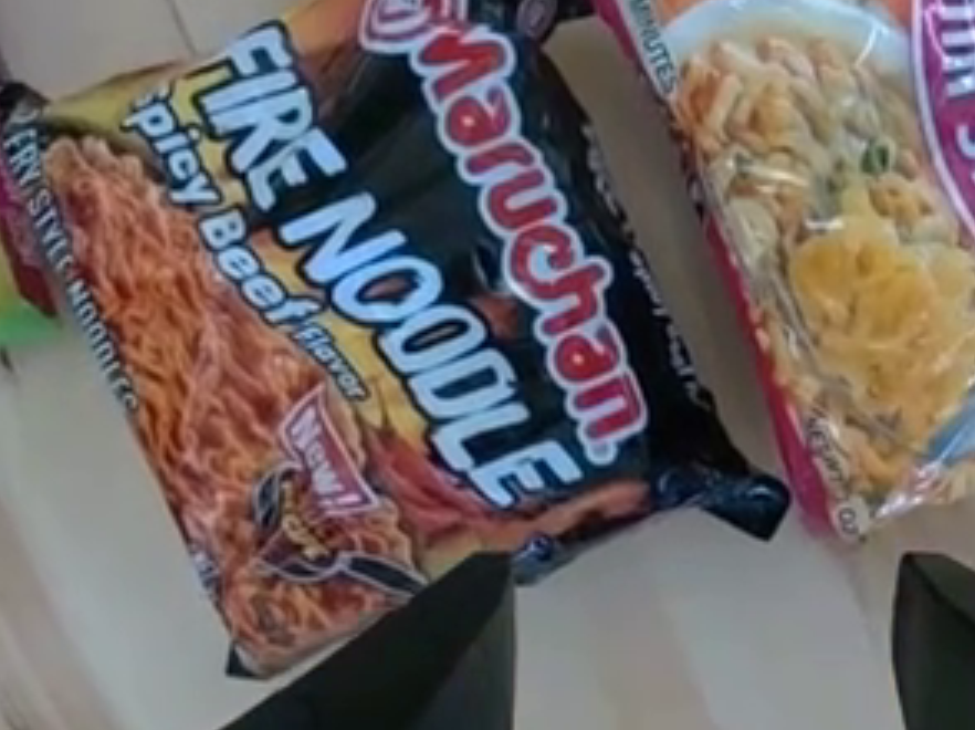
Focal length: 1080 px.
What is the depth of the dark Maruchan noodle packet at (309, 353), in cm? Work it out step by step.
Real size ≈ 9.9 cm
Opposite edges: (136, 424), (624, 225)
Apparent size = √((624 - 136)² + (424 - 225)²) = 527 px
Depth = focal length · real size / apparent size = 1080 · 9.9 / 527 = 20.3 cm
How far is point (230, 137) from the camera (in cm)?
18.9
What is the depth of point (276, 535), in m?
0.202
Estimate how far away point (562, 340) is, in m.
0.187
